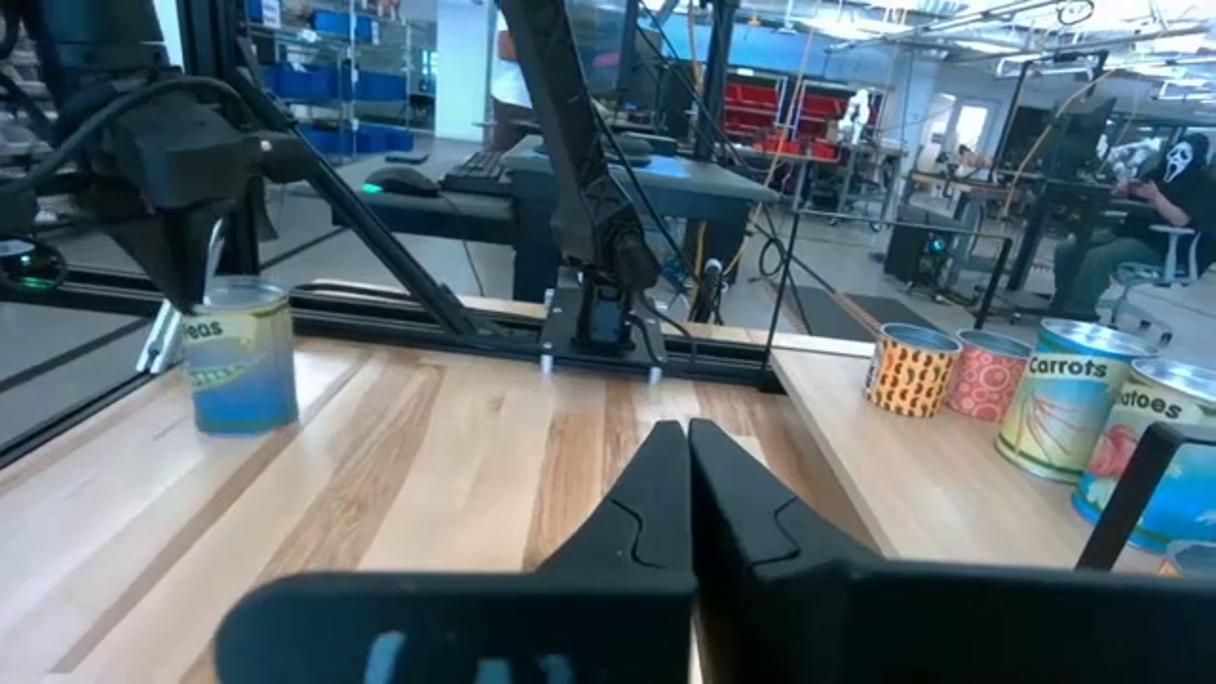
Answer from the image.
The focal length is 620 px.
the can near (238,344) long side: 4 inches
